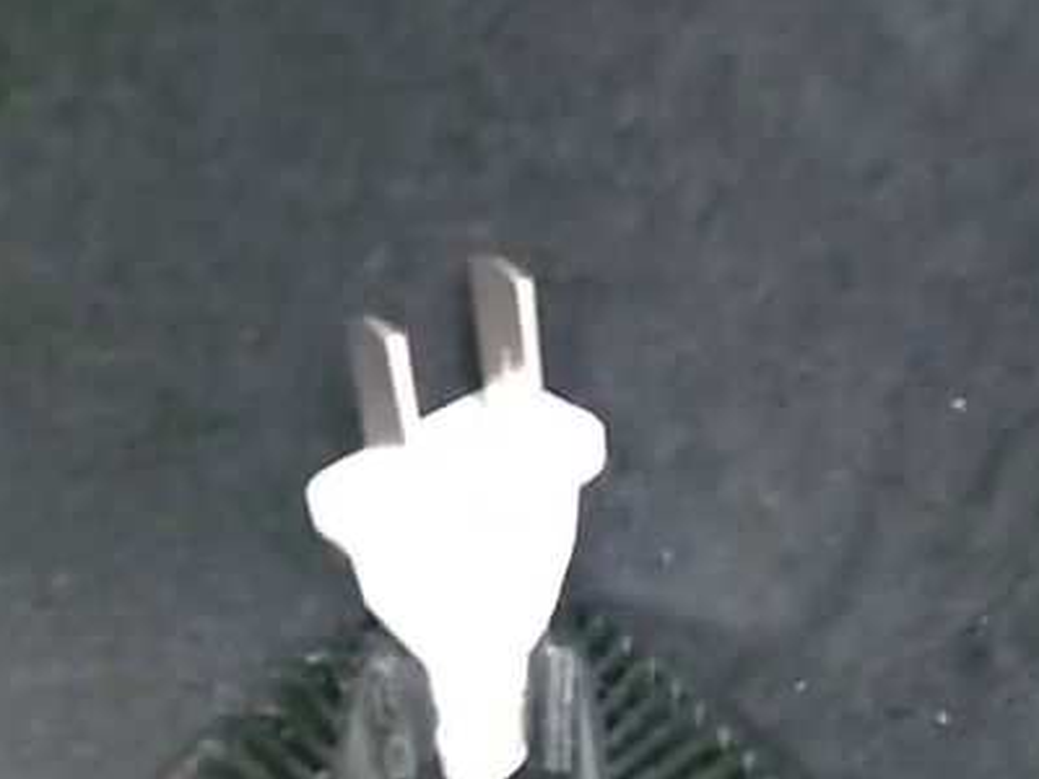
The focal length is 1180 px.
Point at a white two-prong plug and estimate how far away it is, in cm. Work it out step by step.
Location: (455, 518)
Edge pixels: (360, 586), (607, 458)
Apparent size = sqrt((607 - 360)**2 + (586 - 458)**2) = 278 px
Real size ~ 2.5 cm
Distance = focal length * real size / apparent size = 1180 * 2.5 / 278 = 10.6 cm
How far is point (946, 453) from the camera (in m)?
0.107
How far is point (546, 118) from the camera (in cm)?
9.4
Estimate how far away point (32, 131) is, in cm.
9.6
